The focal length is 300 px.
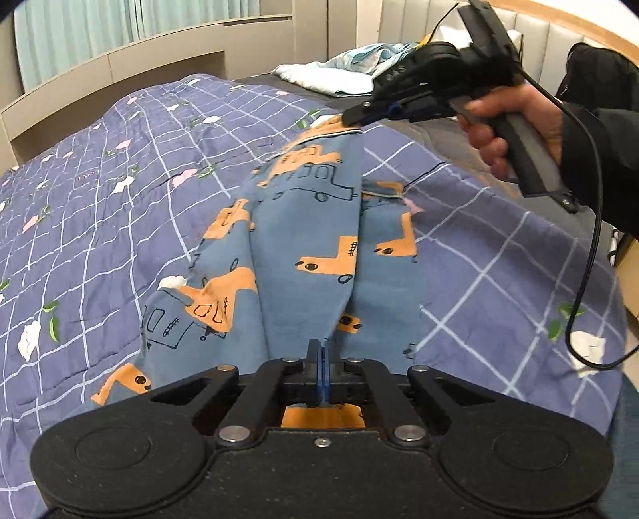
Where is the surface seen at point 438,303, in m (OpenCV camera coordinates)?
(0.088, 0.020, 0.216)

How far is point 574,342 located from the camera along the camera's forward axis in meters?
0.183

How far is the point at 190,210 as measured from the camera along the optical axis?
0.297 m

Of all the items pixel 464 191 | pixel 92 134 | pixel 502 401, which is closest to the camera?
pixel 502 401

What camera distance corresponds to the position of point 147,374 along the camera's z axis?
0.571ft

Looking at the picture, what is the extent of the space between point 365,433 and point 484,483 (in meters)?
0.029

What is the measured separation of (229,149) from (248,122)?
125 millimetres

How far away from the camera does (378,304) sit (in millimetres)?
209

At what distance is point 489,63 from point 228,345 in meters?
0.283

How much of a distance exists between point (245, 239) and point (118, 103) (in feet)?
3.656

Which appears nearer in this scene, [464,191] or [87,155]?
[464,191]

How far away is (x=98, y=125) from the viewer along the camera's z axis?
2.435 ft

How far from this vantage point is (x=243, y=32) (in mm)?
1272

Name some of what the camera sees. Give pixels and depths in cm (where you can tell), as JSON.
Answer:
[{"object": "padded headboard", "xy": [531, 43]}, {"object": "pants", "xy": [303, 255], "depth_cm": 21.8}, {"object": "bed", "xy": [100, 191], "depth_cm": 38.5}]

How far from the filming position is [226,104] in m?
0.601

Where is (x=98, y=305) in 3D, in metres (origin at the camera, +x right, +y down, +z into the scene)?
(-0.217, 0.028, 0.229)

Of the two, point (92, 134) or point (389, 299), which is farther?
point (92, 134)

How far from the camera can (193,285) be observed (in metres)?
0.213
